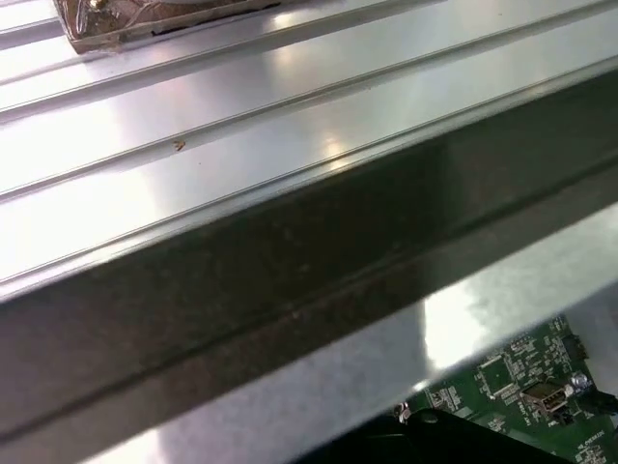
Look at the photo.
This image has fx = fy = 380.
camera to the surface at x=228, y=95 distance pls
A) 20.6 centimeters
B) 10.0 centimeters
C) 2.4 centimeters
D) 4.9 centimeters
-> A
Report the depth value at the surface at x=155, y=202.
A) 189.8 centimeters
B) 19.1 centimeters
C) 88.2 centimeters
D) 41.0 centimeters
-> B
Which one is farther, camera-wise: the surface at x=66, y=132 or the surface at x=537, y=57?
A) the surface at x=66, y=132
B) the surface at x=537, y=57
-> B
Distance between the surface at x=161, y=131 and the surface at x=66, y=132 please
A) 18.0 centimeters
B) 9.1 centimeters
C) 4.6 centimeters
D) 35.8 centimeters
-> C
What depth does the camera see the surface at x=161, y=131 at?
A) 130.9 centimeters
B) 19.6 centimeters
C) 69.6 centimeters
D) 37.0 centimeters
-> B
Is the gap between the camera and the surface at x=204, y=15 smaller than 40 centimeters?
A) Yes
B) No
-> A
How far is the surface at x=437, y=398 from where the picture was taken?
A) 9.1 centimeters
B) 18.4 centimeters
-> B
